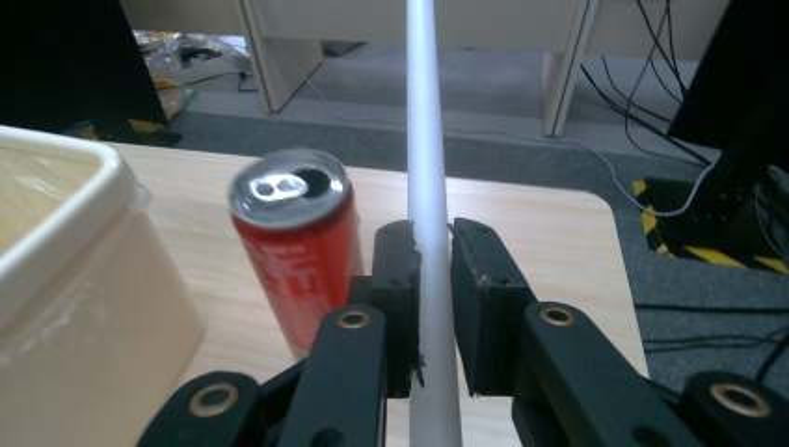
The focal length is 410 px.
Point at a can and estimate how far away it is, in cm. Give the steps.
Location: (294, 252)
Endpoints: (255, 269), (355, 224)
Span in the image = √((355 - 255)² + (269 - 224)²) = 110 px
True span ≈ 5.0 cm
Depth = focal length × true span / span in the image = 410 × 5.0 / 110 = 18.6 cm
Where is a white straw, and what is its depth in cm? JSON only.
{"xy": [425, 176], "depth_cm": 11.0}
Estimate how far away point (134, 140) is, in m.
1.52
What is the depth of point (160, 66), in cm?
213.3
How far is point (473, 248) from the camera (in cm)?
8.4
